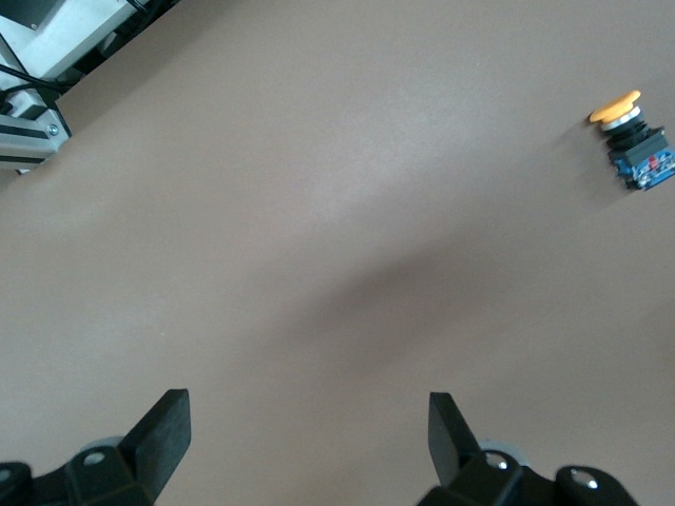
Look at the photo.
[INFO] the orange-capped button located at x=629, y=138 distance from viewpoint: 34 cm.
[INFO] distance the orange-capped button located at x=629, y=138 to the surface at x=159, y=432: 40 cm.
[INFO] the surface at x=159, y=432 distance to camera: 12 cm.
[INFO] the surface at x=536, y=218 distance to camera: 39 cm.
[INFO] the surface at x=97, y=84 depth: 42 cm.
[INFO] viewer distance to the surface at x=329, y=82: 39 cm.
